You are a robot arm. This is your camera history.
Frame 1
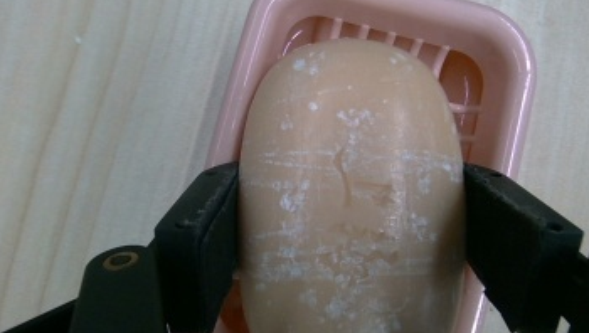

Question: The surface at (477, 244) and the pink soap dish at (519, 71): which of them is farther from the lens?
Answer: the pink soap dish at (519, 71)

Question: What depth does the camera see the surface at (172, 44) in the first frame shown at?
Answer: 13.6 cm

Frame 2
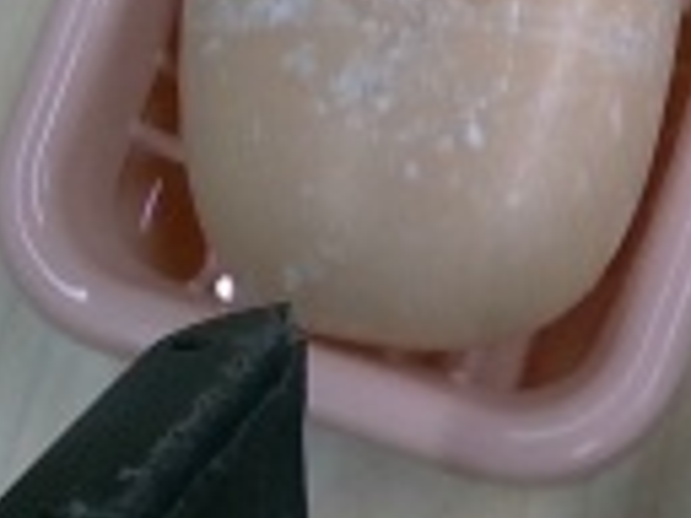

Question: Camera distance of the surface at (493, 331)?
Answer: 13.3 cm

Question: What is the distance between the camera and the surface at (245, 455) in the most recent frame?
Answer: 8.6 cm

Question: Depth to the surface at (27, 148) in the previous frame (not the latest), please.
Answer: 13.8 cm

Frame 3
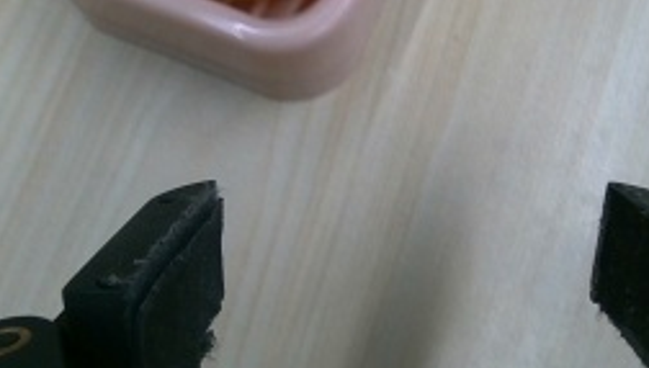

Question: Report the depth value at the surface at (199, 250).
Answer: 8.7 cm

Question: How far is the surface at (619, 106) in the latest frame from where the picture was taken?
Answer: 15.2 cm

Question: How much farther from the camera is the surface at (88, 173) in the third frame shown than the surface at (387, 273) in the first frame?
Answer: 8.2 cm

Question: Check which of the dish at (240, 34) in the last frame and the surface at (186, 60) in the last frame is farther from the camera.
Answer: the surface at (186, 60) in the last frame

